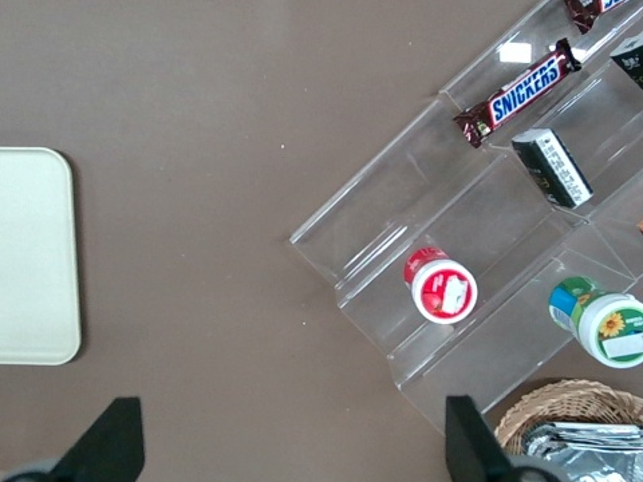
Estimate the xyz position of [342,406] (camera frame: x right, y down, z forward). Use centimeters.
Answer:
(2.5, 19.9, 64.8)

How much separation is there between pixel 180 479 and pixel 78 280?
0.276 meters

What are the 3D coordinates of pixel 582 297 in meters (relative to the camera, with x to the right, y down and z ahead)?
(0.197, 0.043, 0.403)

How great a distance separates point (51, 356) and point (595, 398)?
0.635 m

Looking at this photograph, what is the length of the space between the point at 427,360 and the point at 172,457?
1.159 ft

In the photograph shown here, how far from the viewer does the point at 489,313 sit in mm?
539

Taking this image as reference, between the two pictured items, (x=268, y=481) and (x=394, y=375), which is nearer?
(x=394, y=375)

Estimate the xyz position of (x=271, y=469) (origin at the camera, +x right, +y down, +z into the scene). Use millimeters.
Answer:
(-61, 280, 669)

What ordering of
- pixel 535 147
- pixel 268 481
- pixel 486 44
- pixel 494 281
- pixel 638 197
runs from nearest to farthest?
1. pixel 535 147
2. pixel 638 197
3. pixel 486 44
4. pixel 494 281
5. pixel 268 481

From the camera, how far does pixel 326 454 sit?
0.662m

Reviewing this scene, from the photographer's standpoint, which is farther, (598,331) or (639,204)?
(639,204)

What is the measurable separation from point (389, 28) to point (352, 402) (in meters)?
0.433

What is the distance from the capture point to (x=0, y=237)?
0.628 meters

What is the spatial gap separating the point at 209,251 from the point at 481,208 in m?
0.315

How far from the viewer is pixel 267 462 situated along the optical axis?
2.189 feet

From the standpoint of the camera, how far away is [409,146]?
23.00 inches

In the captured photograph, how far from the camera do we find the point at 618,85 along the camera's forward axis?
0.565 metres

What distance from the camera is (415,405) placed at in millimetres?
585

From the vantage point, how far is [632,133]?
57.3cm

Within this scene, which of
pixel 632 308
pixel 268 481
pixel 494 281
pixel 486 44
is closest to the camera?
pixel 632 308

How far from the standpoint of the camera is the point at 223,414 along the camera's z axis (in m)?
0.658

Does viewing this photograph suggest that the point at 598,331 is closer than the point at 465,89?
Yes
